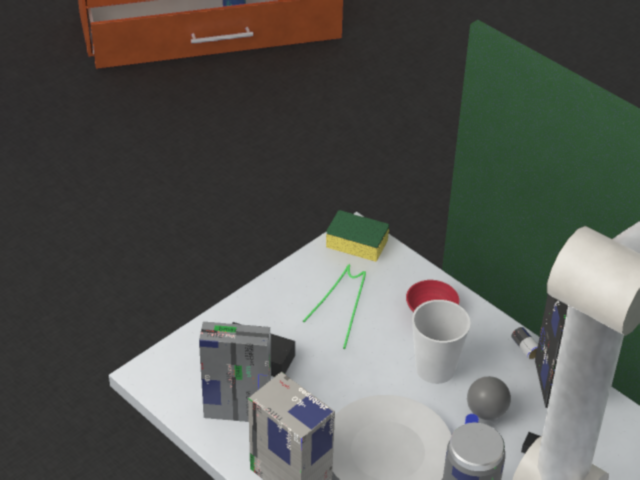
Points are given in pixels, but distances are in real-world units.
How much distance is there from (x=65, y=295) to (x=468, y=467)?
1.492 m

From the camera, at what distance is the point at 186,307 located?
3049mm

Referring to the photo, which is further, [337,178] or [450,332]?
[337,178]

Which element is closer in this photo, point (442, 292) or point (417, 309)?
point (417, 309)

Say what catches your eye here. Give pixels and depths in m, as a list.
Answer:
- battery (525, 342): 2.139 m
- ball (488, 398): 2.009 m

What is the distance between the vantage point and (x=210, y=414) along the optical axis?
2037mm

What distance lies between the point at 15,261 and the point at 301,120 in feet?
2.810

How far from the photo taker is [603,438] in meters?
2.033

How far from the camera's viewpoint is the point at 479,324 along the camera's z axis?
2198mm

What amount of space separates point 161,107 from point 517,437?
71.84 inches

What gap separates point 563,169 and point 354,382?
57.5cm

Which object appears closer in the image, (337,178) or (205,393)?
(205,393)

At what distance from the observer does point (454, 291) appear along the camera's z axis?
2.215 m

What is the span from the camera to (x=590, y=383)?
62.66 inches

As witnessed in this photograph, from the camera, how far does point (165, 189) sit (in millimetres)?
3340

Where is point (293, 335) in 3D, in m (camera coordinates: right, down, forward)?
(-0.043, 0.154, 2.172)

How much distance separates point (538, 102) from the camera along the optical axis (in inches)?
91.88

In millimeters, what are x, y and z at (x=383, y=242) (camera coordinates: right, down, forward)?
(108, 4, 2305)
